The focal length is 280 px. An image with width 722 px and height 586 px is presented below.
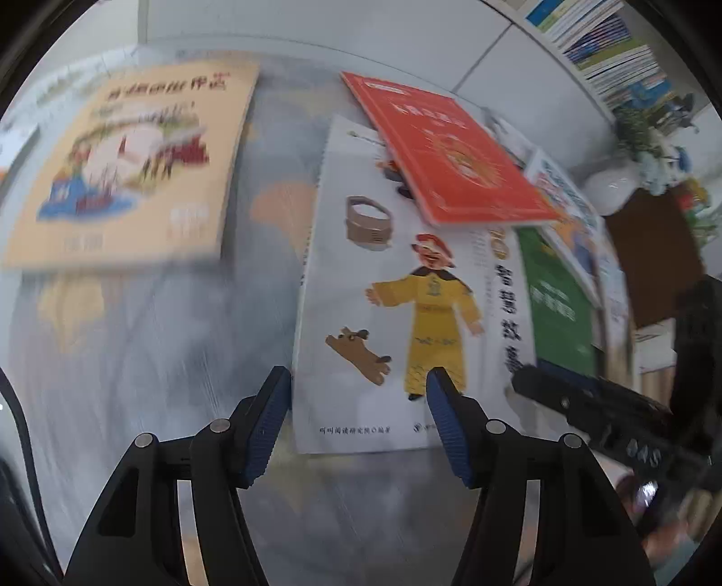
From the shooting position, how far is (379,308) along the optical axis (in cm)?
14.2

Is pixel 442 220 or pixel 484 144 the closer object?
pixel 442 220

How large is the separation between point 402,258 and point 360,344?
2.30 inches

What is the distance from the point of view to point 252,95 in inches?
6.63

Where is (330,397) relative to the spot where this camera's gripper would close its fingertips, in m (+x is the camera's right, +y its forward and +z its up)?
(-0.013, -0.012, -0.008)

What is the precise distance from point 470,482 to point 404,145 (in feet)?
0.72

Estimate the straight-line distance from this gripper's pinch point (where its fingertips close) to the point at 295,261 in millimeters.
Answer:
63

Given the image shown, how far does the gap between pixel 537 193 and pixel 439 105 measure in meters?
0.15

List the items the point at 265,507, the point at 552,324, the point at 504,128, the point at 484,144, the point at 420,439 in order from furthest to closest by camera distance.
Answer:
1. the point at 504,128
2. the point at 484,144
3. the point at 552,324
4. the point at 420,439
5. the point at 265,507

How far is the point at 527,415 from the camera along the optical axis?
0.16 meters

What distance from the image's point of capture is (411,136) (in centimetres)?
20.3

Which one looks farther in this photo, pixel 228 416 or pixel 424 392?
pixel 424 392

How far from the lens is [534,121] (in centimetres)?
34.6

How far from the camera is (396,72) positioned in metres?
0.28

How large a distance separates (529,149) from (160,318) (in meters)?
0.50

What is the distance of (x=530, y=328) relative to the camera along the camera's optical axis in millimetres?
180

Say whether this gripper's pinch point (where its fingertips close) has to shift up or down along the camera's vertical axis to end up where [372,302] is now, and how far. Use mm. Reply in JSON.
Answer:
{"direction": "up", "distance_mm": 34}

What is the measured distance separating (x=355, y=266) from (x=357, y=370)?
0.179 ft

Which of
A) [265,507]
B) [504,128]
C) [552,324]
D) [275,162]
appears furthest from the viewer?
[504,128]

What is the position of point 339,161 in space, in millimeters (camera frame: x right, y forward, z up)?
(-13, 171, 95)

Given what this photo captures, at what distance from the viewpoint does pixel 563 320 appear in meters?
0.20

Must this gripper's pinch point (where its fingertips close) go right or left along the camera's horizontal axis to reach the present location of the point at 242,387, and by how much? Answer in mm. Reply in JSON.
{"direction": "left", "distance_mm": 49}

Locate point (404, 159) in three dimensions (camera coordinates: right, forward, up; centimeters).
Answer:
(3.4, 18.4, 10.5)

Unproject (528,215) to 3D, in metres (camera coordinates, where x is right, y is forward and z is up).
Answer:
(0.150, 0.204, 0.076)

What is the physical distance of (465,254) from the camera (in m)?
0.18

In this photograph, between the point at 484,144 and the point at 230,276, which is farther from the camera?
the point at 484,144

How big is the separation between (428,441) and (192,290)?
0.14m
